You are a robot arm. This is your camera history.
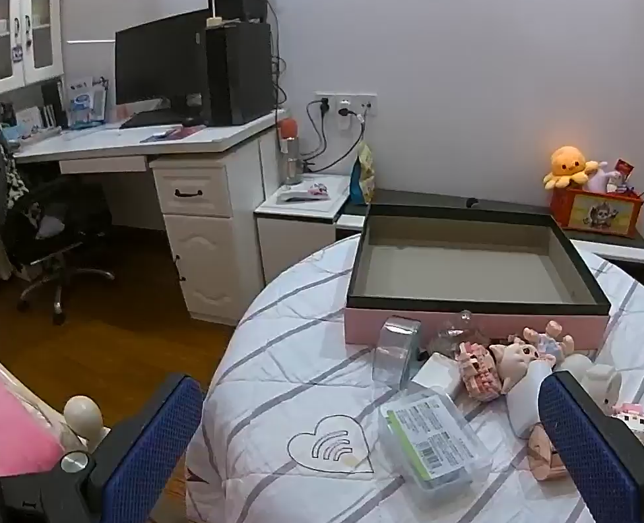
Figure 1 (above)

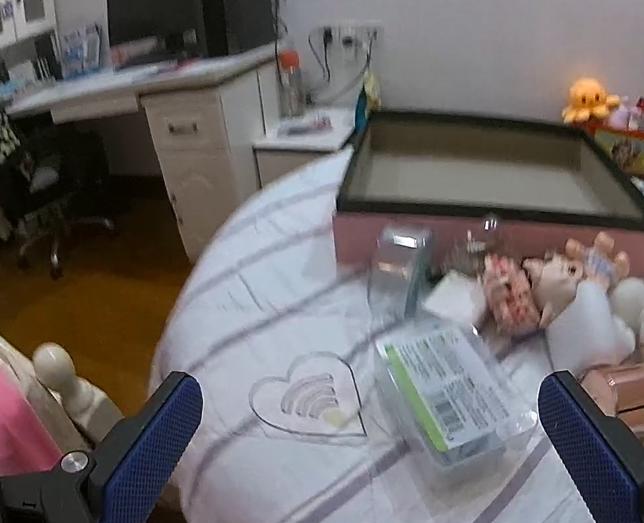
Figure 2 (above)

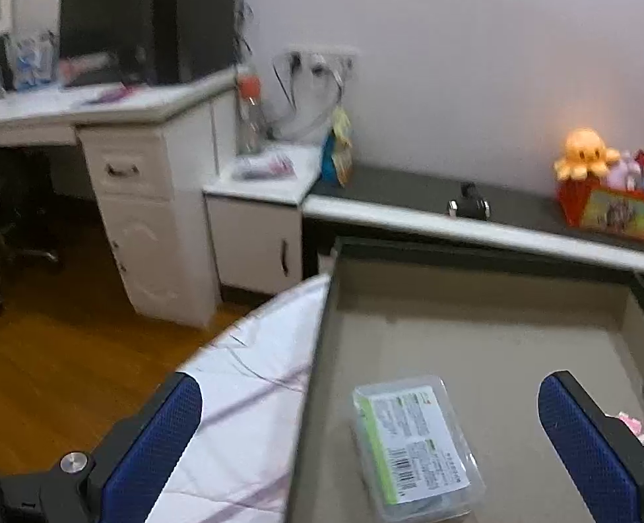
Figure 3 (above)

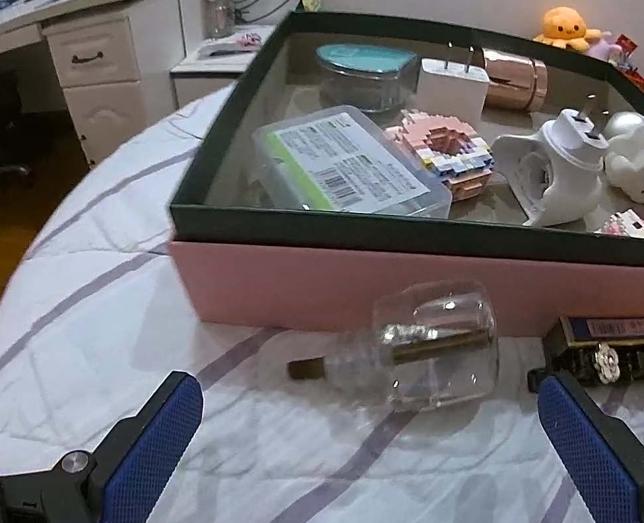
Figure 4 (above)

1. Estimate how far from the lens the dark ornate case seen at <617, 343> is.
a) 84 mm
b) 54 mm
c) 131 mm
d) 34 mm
c)
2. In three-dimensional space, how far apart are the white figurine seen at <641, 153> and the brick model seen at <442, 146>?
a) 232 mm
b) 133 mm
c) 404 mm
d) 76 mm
b)
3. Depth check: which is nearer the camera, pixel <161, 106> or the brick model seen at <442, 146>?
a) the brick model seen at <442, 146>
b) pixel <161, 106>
a)
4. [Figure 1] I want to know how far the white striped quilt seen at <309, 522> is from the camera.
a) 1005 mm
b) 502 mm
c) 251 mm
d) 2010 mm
c)
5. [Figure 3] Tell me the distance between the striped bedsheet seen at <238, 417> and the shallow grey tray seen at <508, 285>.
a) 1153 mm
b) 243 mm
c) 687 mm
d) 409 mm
b)
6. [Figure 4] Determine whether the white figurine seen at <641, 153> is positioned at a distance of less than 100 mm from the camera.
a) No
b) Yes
a)
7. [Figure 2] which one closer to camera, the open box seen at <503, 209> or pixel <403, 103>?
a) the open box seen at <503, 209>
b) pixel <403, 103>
a)
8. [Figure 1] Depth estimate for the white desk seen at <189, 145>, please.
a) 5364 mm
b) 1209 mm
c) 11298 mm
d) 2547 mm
b)
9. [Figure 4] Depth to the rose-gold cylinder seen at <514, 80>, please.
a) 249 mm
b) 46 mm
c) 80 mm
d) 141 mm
a)
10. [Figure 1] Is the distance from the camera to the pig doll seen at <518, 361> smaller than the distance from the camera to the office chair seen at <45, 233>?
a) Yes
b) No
a)
